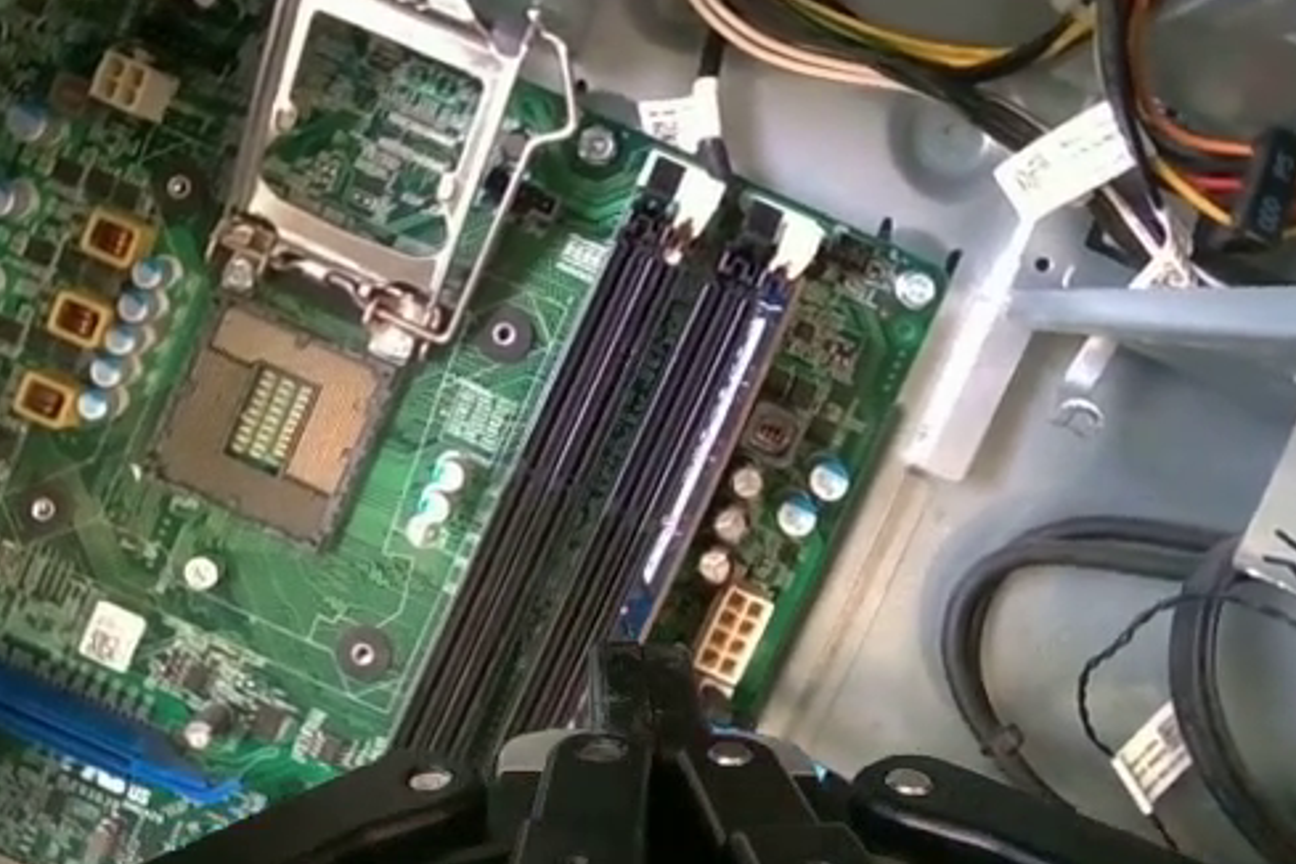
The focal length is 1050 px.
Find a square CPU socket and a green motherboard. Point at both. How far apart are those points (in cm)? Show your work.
Square CPU socket: pixel (276, 414), depth ~ 22.2 cm
Green motherboard: pixel (22, 433), depth ~ 22.4 cm
Difference in the image plane ~ 5.6 cm
Depth difference = 22.4 - 22.2 = 0.2 cm
Distance = sqrt(difference in the image plane**2 + depth difference**2) = sqrt(5.6**2 + 0.2**2) = 5.6 cm
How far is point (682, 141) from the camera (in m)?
0.22
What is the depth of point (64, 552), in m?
0.23
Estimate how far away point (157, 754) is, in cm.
21.9
